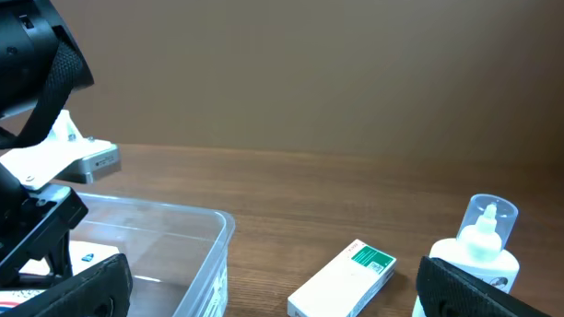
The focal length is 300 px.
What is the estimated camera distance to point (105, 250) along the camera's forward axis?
306 mm

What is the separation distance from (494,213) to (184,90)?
0.56 metres

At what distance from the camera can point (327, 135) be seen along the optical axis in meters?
0.62

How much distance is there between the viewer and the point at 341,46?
54.0 cm

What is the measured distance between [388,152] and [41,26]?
58.4cm

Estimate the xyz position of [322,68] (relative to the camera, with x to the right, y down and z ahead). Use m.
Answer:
(0.075, -0.169, 0.562)

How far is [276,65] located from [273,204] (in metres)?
0.27

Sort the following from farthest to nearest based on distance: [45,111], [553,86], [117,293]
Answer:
[553,86] > [45,111] > [117,293]

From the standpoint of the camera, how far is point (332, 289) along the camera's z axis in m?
0.28

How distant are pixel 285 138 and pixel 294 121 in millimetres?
44

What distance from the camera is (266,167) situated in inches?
22.70

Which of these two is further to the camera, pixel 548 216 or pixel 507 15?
pixel 507 15

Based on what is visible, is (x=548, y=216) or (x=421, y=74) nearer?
(x=548, y=216)

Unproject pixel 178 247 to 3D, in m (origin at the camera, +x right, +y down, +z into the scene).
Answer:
(-0.109, 0.093, 0.313)

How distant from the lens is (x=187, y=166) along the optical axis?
57.8 cm

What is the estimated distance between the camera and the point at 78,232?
31.8 centimetres

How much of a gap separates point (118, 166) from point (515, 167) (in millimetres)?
691

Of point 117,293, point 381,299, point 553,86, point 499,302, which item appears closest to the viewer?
point 499,302

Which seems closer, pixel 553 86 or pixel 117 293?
pixel 117 293

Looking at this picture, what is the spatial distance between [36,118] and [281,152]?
0.50 meters

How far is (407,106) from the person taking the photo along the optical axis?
574mm

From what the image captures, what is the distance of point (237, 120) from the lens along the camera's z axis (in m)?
0.63

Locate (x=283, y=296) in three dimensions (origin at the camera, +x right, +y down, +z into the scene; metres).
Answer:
(0.001, 0.143, 0.308)
